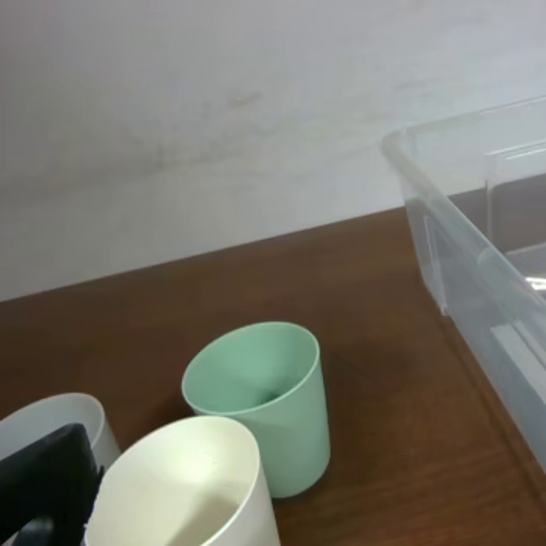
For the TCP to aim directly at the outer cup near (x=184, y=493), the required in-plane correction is 77 millimetres to the left and 142 millimetres down.
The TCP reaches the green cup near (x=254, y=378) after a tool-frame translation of 52 millimetres to the left, 129 millimetres down and 187 millimetres forward.
